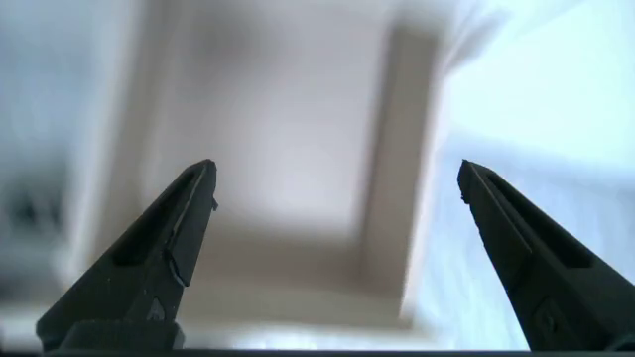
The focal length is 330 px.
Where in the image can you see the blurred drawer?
(288, 129)

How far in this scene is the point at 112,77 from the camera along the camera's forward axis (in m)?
0.304

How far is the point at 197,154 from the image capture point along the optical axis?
0.434 m

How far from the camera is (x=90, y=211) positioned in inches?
11.52
